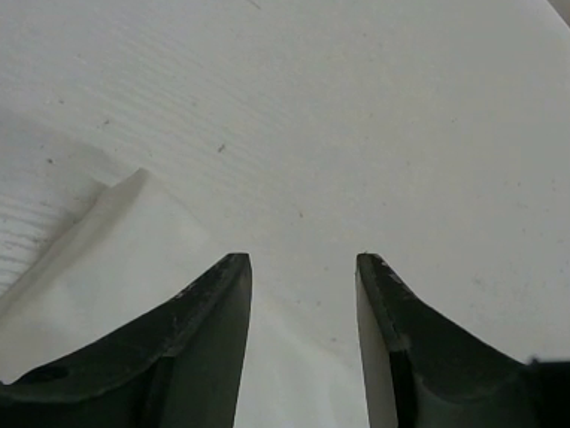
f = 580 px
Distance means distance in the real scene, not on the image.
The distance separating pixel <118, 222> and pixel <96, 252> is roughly 1.5 centimeters.
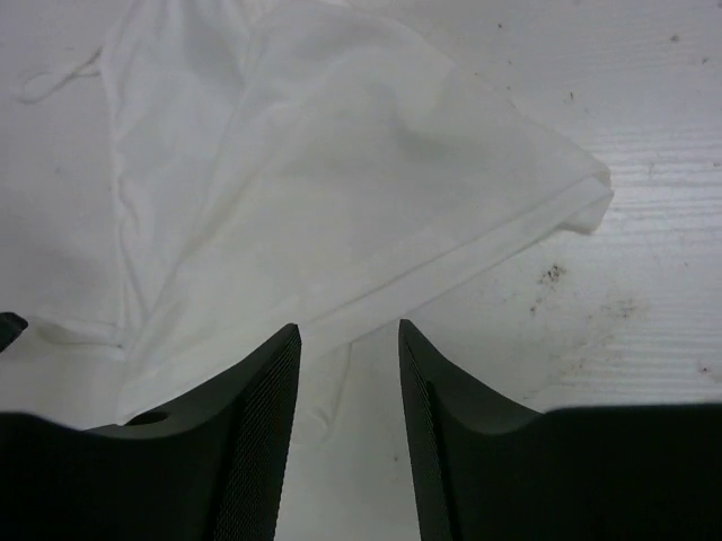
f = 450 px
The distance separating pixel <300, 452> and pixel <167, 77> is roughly 24.3 centimeters.
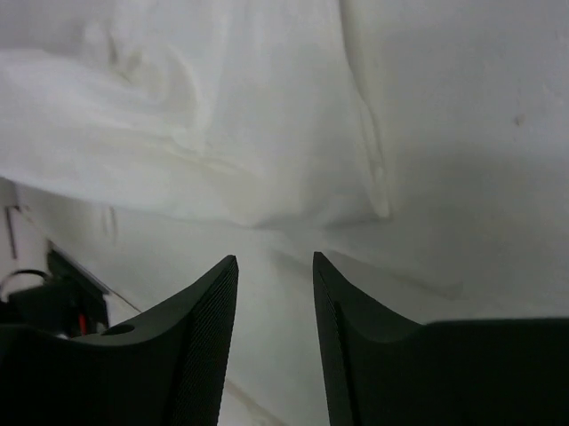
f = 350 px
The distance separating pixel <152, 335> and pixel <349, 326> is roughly 4.0 centimeters.
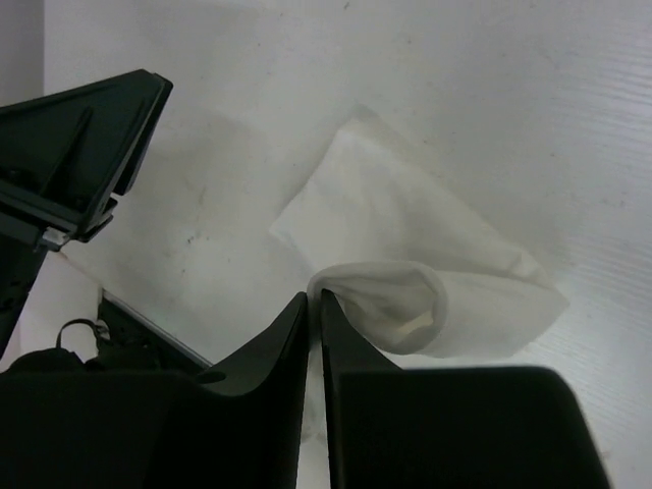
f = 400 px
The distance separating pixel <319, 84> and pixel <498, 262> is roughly 17.9 centimeters.
